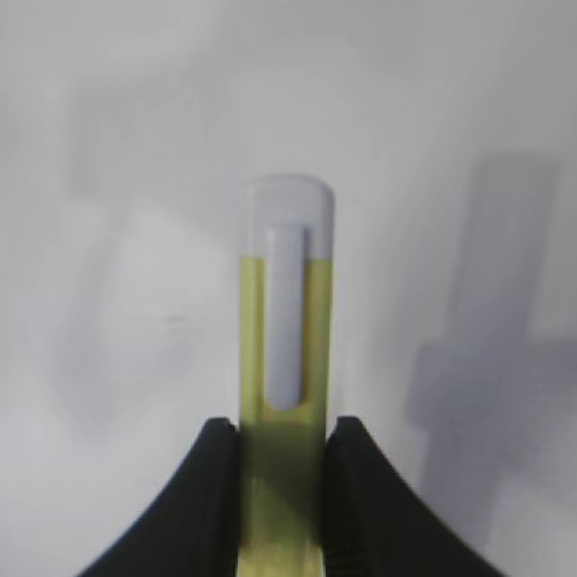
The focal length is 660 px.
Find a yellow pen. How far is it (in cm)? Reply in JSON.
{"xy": [287, 260], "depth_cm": 10.4}
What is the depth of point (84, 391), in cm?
17.6
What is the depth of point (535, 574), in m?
0.162
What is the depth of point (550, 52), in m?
0.143
